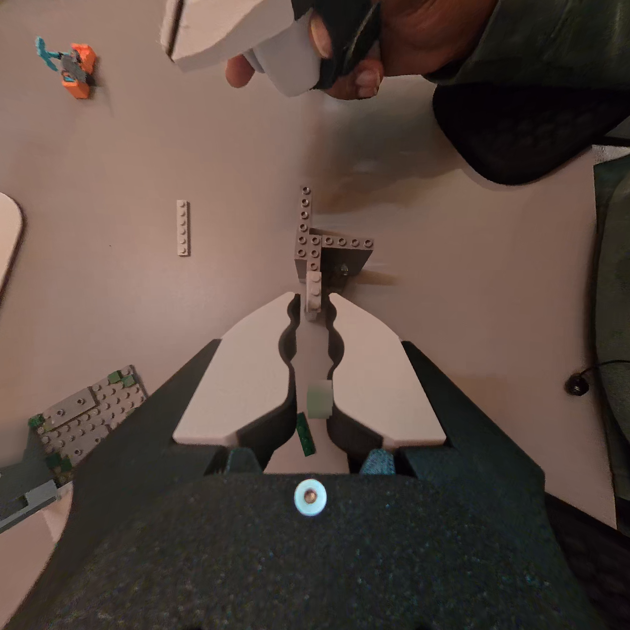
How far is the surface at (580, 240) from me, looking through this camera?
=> 0.228 meters, roughly.
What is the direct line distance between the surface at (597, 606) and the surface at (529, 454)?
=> Estimated: 0.093 meters.
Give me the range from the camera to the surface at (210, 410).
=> Estimated at 0.068 meters.
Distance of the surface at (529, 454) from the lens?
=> Looks like 0.208 meters.
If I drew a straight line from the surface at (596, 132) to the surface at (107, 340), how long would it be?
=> Estimated: 0.438 meters.
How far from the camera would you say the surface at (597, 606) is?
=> Estimated at 0.177 meters.
